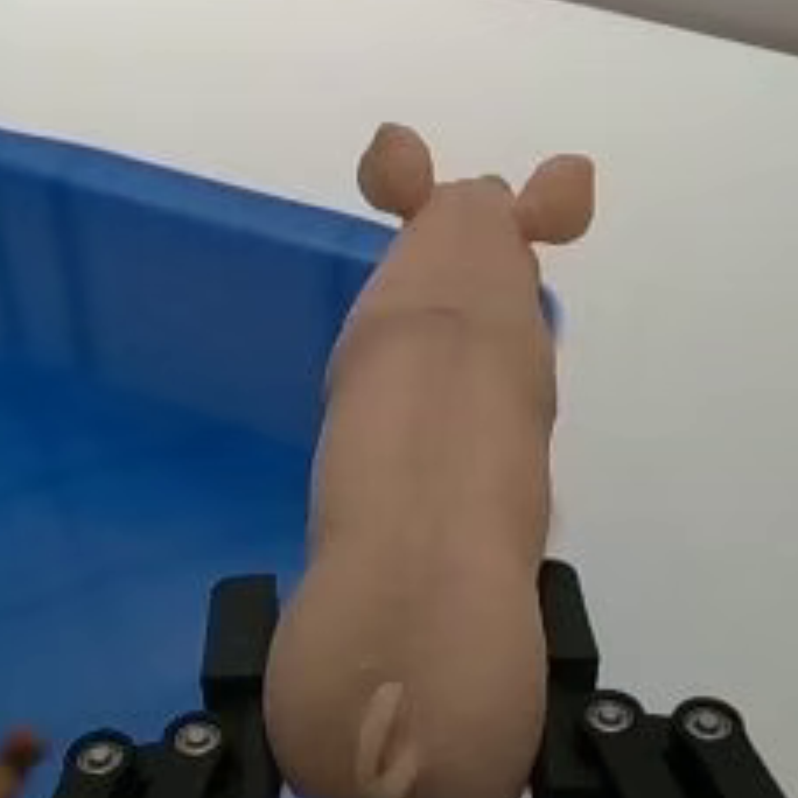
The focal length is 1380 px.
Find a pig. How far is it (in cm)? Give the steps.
Location: (411, 645)
Edge pixels: (314, 490), (544, 532)
Size in pixels = sqrt((544 - 314)**2 + (532 - 490)**2) = 234 px
Physical size ~ 2.7 cm
Distance = focal length * physical size / size in pixels = 1380 * 2.7 / 234 = 15.9 cm
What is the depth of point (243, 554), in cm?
33.0
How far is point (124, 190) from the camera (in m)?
0.329
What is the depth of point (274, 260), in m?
0.320
